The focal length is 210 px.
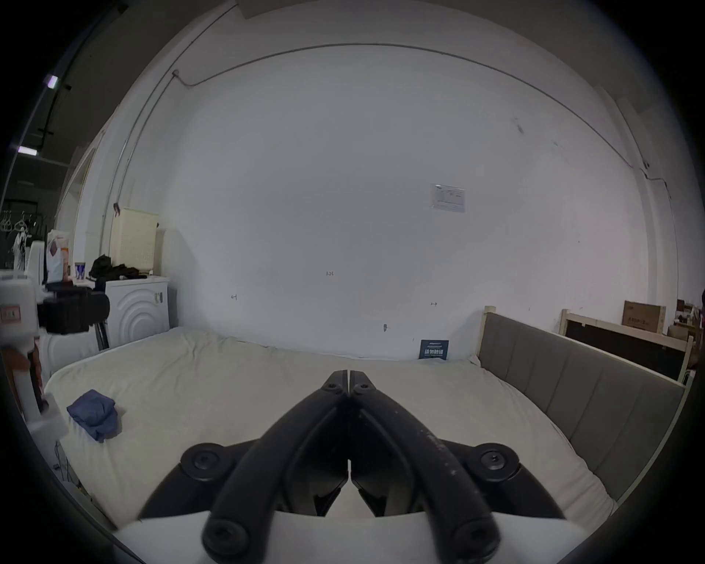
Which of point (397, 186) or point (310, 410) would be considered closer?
point (310, 410)

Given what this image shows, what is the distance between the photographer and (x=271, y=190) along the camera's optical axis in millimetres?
1180

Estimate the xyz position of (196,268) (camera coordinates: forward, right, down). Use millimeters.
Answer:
(1256, -1152, -100)

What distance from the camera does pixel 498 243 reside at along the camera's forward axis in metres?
1.09

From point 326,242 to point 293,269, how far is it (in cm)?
25.4

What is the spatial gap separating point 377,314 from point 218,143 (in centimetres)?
178.5

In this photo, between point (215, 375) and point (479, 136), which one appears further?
point (479, 136)

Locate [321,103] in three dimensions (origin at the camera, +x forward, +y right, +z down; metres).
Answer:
(1.123, -0.228, -1.288)

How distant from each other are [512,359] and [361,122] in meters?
1.60

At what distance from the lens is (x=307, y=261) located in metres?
1.18

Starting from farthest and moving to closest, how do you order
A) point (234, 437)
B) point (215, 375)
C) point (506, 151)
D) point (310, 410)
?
point (506, 151) > point (215, 375) > point (234, 437) > point (310, 410)

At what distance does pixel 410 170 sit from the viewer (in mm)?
1112

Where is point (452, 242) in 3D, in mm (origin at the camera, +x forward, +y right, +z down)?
(1114, 580, -233)

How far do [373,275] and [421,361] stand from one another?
563 mm

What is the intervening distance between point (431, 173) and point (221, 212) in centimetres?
141.6

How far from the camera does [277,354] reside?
1034 millimetres

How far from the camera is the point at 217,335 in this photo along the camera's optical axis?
1.14 meters

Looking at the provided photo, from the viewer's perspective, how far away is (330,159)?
114.3cm

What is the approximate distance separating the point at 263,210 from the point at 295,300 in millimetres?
604

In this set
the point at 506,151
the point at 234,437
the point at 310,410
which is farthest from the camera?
the point at 506,151

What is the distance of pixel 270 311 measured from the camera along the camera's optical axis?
3.972 feet

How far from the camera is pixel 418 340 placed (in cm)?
114.8
